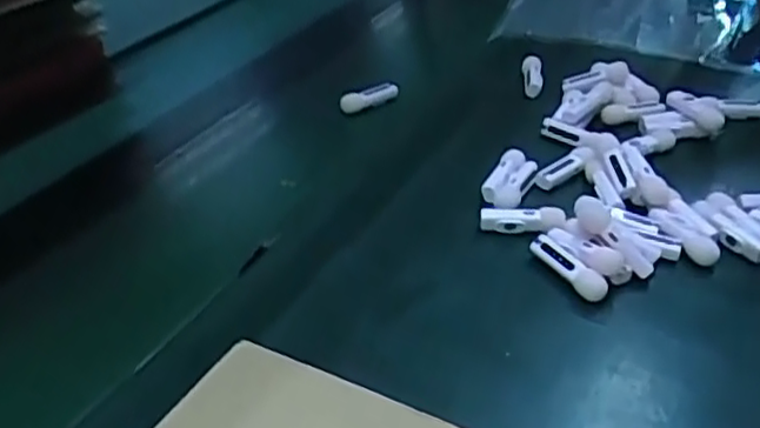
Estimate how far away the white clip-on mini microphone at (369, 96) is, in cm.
76.2
